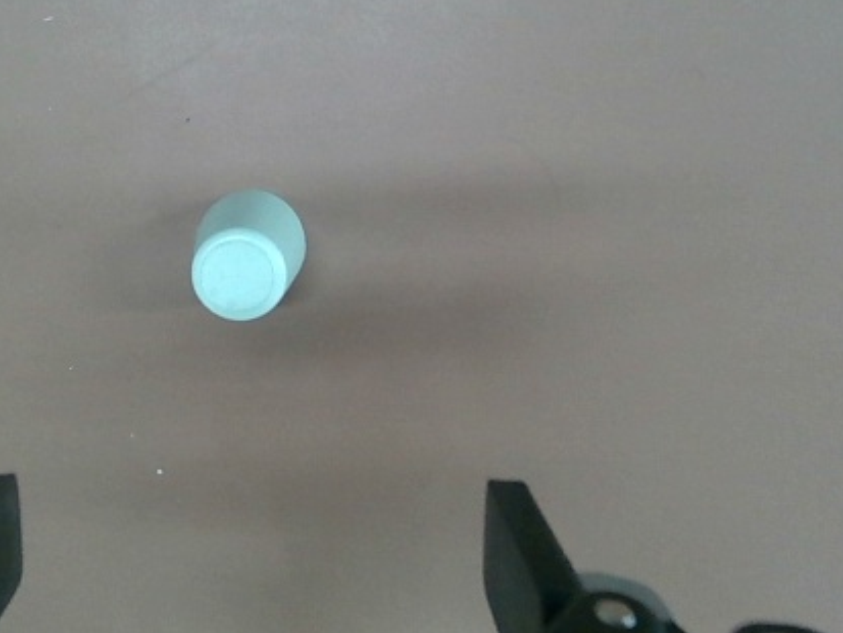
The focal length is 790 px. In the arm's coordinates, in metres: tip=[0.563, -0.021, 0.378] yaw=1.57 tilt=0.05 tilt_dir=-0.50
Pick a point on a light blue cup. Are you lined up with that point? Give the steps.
Light blue cup: at (252, 244)
Where the gripper would land: (304, 212)
Error right in the picture ≈ -0.027 m
Error up in the picture ≈ -0.003 m
Picture right, in the arm's axes = (cos(yaw), sin(yaw)) = (cos(1.57), sin(1.57)) = (0.001, 1.000)
Picture up, in the arm's axes = (-sin(yaw), cos(yaw)) = (-1.000, 0.001)
Move = error right × picture right + error up × picture up = -0.027 × (0.001, 1.000) + (-0.003) × (-1.000, 0.001) = (0.003, -0.027) m
Target = tip + move = (0.563, -0.021) + (0.003, -0.027) = (0.566, -0.048) m
Length of the move = √(0.003² + (-0.027)²) = 0.027 m
Lined up (within 0.02 m)? 0.027 ≥ 0.02, so no
